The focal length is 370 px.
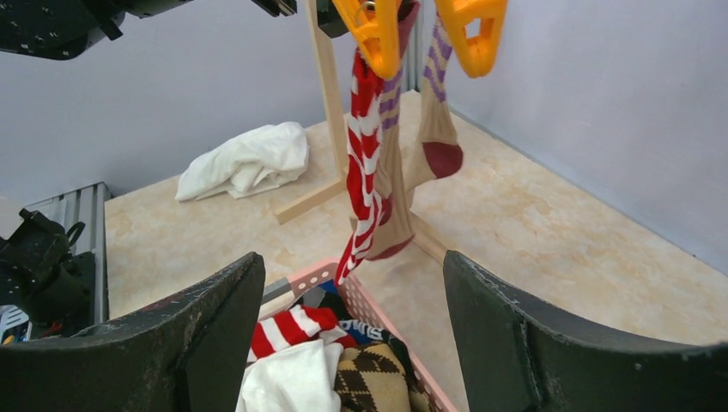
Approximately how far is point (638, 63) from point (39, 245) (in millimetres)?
782

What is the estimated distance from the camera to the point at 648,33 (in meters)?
0.458

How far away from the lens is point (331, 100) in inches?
21.31

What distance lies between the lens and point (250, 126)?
813 mm

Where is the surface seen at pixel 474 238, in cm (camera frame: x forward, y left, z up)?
(54.3, -16.1, -4.3)

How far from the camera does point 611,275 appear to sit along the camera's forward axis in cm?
47.5

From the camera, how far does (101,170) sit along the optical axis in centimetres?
72.0

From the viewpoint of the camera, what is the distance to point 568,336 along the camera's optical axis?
69 mm

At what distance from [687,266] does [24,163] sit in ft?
3.446

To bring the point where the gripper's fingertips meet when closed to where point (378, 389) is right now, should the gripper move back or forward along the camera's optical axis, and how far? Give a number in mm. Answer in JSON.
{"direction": "forward", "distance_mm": 159}

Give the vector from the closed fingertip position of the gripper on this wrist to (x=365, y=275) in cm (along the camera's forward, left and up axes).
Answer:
(36.3, -0.5, -7.1)

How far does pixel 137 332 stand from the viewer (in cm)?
6.9

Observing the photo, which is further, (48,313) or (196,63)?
(196,63)

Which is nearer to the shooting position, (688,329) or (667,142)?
(688,329)

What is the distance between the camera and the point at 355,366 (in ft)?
1.050

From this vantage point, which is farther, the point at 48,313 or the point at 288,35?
the point at 288,35

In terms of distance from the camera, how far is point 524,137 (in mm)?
695

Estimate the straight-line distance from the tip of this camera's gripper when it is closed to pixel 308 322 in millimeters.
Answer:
234

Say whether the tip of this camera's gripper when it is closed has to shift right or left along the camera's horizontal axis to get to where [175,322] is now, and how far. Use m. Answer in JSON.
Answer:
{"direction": "left", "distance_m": 0.036}

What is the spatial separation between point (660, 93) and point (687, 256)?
217mm

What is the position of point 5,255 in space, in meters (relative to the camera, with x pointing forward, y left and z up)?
(0.401, 0.392, -0.051)

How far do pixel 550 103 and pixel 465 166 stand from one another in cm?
17.3

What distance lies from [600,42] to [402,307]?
0.457 metres

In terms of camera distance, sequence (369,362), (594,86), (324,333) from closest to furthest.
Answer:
(369,362), (324,333), (594,86)

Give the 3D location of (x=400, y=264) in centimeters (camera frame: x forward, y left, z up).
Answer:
(52.0, -5.0, -7.8)

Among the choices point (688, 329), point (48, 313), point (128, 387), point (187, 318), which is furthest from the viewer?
point (48, 313)

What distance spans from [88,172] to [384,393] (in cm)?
71.9
